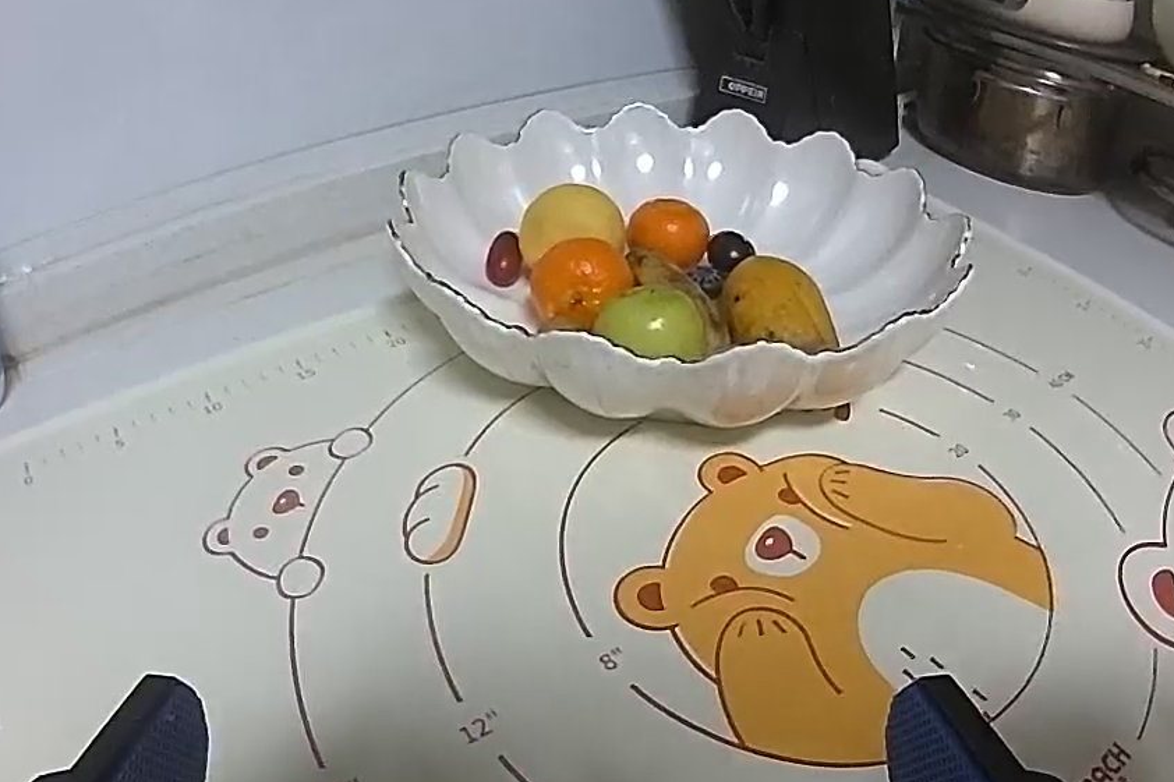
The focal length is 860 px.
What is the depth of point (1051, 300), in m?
0.469
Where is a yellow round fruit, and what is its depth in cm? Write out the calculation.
Pixel: (572, 220)
Edges: (517, 232), (619, 211)
Size in the image = sqrt((619 - 517)^2 + (232 - 211)^2) = 104 px
True size: about 5.3 cm
Depth = focal length * true size / size in the image = 860 * 5.3 / 104 = 43.8 cm
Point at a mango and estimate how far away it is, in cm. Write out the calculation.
Pixel: (780, 300)
Edges: (720, 296), (829, 310)
Size in the image = sqrt((829 - 720)^2 + (310 - 296)^2) = 110 px
True size: about 5.1 cm
Depth = focal length * true size / size in the image = 860 * 5.1 / 110 = 39.9 cm
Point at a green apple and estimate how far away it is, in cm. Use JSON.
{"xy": [653, 324], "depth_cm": 35.2}
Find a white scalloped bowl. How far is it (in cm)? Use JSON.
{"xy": [893, 248], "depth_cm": 43.0}
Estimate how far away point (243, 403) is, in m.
0.393
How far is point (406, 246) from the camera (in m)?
0.369
